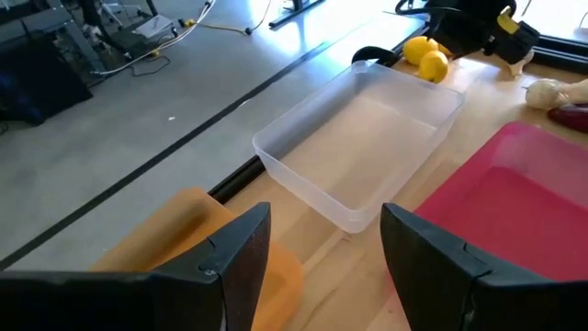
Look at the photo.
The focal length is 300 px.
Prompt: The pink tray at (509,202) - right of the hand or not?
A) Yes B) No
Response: A

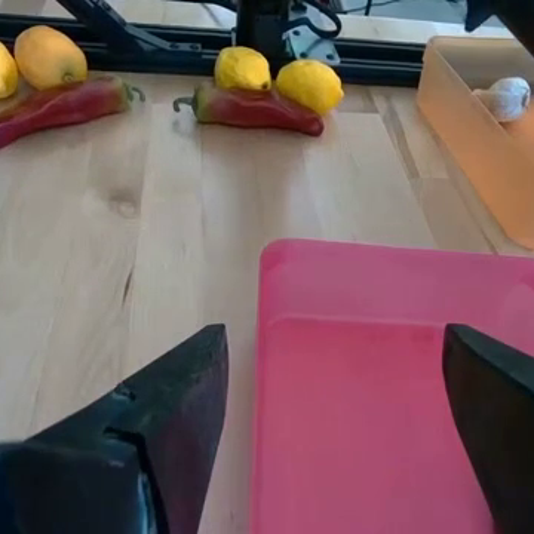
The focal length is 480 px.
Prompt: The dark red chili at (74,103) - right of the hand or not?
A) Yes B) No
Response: B

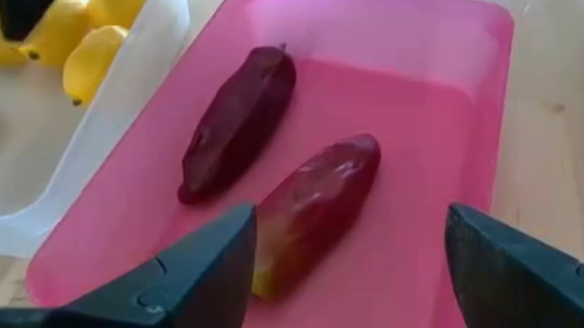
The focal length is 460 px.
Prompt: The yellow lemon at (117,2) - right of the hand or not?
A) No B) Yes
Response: A

